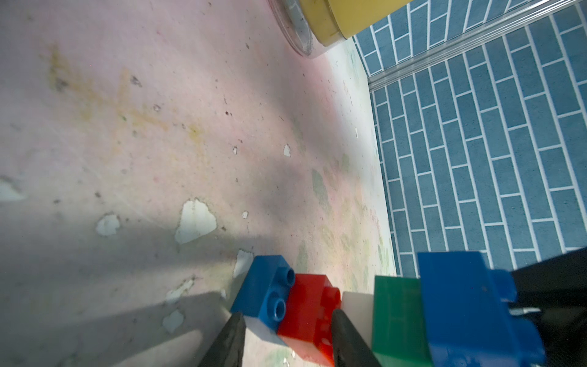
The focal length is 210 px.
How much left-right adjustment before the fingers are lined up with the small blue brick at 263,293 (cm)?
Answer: Around 1.1 cm to the left.
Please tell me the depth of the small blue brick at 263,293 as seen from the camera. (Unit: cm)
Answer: Looks like 9.5 cm.
